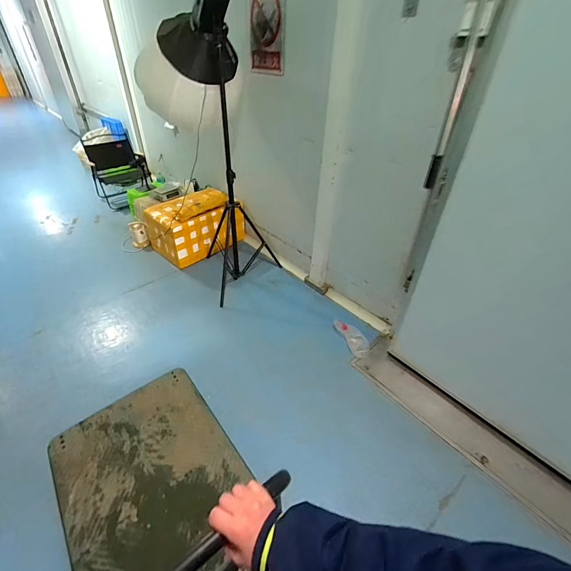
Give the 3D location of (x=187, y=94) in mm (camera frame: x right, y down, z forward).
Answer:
(-480, -936, 1461)

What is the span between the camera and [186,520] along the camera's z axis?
1039 millimetres

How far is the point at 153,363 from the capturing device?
1745 mm

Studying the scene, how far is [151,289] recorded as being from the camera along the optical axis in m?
2.09

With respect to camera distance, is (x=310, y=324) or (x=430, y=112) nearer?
(x=430, y=112)

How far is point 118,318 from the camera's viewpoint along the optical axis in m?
1.90

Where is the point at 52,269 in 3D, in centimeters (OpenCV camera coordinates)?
(-177.4, -12.0, 225.4)

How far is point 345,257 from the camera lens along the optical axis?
186.6 centimetres

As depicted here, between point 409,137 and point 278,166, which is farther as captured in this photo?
point 278,166

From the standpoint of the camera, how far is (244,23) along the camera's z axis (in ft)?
5.00

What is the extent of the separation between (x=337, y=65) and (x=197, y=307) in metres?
1.49

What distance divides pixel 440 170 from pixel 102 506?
1623 mm

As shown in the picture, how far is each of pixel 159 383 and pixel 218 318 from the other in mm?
653

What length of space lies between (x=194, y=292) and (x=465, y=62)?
1.77m

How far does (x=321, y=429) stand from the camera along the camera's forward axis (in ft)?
5.16

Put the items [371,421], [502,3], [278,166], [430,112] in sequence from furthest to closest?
[278,166], [371,421], [430,112], [502,3]

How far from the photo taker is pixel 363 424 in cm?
152.1

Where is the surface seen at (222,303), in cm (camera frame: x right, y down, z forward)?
(-41.6, 11.1, 203.0)

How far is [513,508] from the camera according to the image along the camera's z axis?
1.19m

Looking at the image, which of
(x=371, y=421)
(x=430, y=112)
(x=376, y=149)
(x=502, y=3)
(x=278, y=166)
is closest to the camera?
(x=502, y=3)

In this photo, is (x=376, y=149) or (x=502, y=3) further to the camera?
(x=376, y=149)

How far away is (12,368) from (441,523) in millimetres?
2105

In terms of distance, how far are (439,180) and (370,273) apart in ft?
2.40
